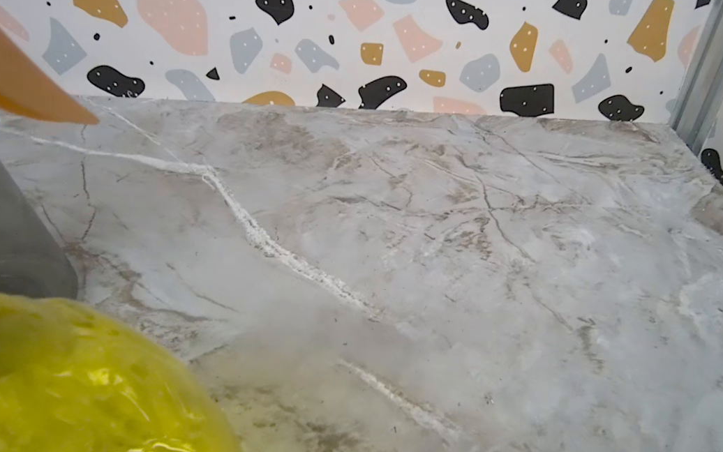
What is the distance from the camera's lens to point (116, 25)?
469 millimetres

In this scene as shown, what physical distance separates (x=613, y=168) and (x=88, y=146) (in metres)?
0.411

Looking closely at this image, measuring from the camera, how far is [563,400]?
20.5 centimetres

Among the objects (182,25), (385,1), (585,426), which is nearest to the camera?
(585,426)

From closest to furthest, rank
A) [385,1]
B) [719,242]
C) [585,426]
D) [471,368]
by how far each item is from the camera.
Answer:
[585,426]
[471,368]
[719,242]
[385,1]

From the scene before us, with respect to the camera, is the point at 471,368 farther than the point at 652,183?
No

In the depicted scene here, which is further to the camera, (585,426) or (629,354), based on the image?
(629,354)

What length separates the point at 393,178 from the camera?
357 millimetres

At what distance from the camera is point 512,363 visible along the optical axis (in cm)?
22.3

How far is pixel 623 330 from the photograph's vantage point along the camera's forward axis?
23.5 centimetres

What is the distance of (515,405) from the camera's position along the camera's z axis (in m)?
0.205

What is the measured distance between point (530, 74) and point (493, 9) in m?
0.067

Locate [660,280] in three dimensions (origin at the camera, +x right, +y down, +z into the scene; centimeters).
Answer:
(18.6, 3.1, 26.4)

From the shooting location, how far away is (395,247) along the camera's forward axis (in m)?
0.296

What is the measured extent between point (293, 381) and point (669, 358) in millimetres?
192

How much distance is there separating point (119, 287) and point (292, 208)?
0.354 ft

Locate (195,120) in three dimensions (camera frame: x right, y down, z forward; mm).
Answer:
(-133, -80, 429)

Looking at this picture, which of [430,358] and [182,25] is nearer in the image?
[430,358]

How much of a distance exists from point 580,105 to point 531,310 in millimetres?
289

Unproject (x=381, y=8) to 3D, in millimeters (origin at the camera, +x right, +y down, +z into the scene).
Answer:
(22, -176, 431)

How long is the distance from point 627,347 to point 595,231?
96 millimetres

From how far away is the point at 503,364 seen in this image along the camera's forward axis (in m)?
0.222

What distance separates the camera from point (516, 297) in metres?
0.258
